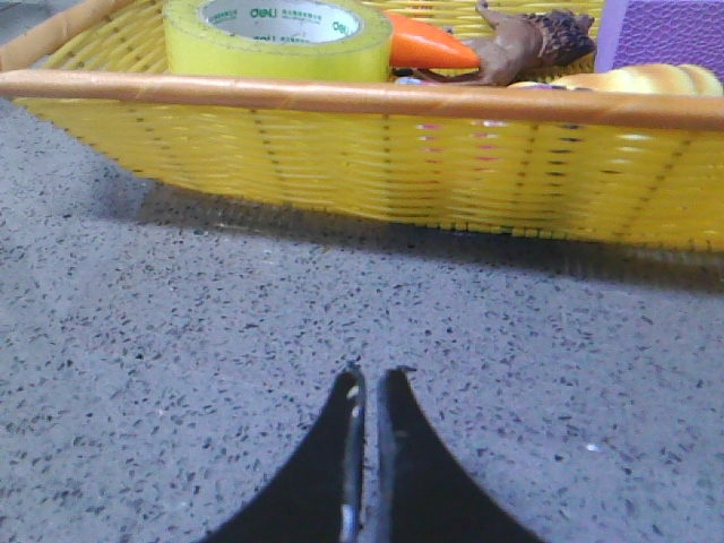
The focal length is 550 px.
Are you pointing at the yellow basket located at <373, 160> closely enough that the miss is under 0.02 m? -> No
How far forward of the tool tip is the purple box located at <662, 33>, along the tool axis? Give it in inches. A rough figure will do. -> 8 in
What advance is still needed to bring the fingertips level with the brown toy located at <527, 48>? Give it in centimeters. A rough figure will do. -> 26 cm
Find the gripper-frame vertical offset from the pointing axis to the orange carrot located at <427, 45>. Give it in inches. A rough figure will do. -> 3 in up
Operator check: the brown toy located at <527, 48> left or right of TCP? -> Right
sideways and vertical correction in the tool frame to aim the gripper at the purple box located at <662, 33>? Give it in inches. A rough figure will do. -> 6 in right, 3 in up
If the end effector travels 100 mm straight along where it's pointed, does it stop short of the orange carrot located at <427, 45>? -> Yes
